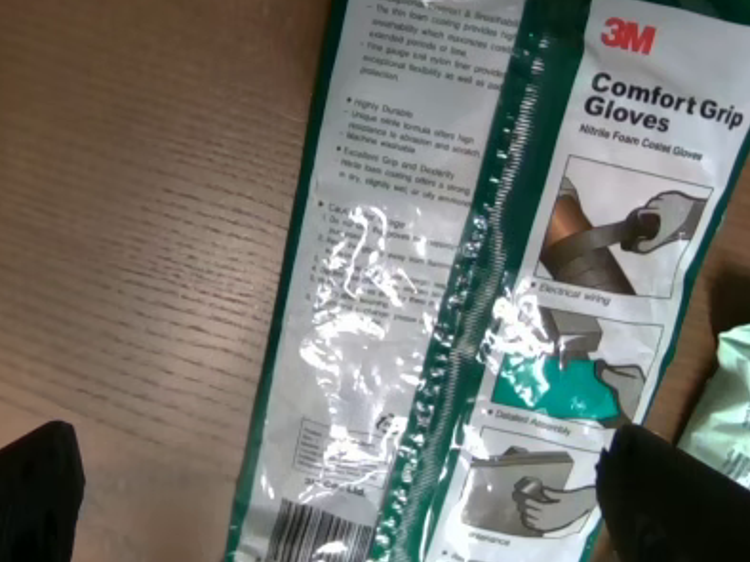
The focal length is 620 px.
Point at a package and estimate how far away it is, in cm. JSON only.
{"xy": [566, 29], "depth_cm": 17.7}
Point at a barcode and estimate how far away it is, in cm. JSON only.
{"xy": [320, 543], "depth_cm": 22.8}
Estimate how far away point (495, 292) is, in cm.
19.6
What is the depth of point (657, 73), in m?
0.179
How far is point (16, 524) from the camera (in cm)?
7.9
